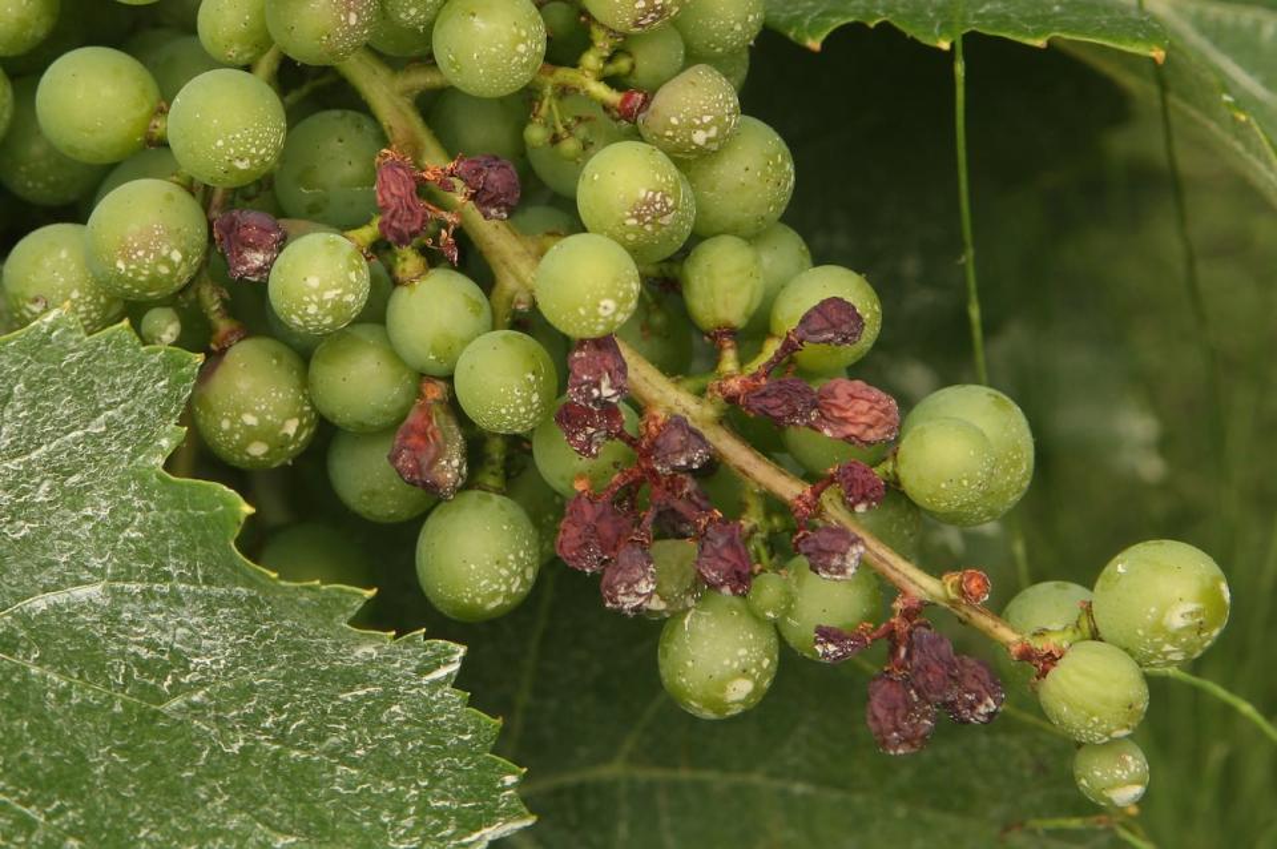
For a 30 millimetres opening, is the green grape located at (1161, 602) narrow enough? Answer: Yes.
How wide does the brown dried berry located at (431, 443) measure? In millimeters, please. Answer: About 7 millimetres.
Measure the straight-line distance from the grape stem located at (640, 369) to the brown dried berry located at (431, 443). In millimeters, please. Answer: About 23 millimetres.
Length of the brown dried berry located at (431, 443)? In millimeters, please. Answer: About 12 millimetres.
